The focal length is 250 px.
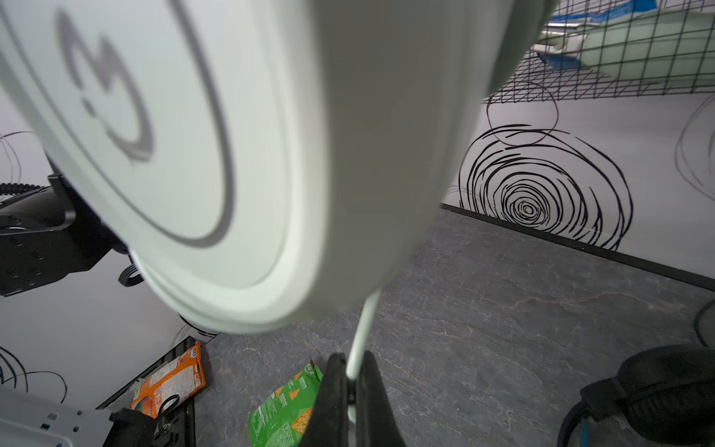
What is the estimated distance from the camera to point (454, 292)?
0.473 m

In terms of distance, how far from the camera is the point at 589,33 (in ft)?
0.660

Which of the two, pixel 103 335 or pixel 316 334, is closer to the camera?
pixel 316 334

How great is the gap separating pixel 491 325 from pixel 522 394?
9.5 cm

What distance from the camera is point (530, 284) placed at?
0.428 m

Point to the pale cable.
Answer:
(361, 336)

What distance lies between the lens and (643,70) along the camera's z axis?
0.608ft

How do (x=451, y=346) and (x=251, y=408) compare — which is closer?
(x=451, y=346)

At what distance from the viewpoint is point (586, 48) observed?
0.203 meters

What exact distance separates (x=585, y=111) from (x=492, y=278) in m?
0.284

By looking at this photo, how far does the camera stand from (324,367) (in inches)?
18.07

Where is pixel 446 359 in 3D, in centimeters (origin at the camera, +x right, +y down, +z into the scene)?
(15.2, 20.0, 39.0)

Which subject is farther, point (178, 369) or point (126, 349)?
point (126, 349)

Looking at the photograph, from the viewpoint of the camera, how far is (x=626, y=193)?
0.390 metres

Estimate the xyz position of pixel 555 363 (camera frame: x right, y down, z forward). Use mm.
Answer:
(277, 177, 336)

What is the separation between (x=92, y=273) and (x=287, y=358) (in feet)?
1.495

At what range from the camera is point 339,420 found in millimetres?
64

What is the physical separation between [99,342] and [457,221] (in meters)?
0.881
